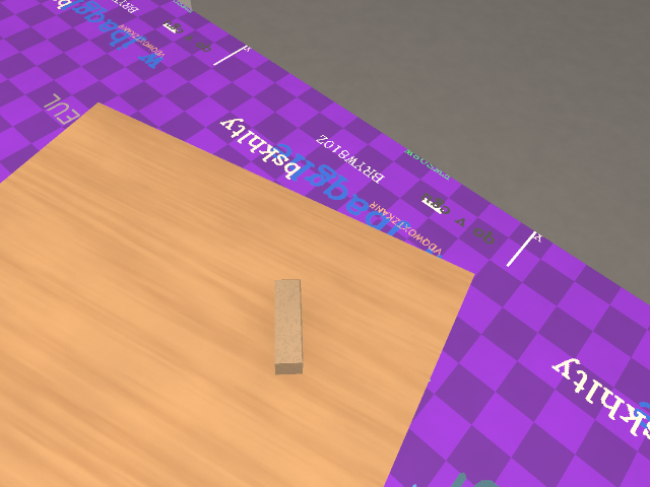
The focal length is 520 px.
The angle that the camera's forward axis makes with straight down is 34 degrees.
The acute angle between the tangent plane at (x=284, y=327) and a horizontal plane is 0 degrees.
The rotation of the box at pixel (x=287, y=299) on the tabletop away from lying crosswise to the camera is 87 degrees.
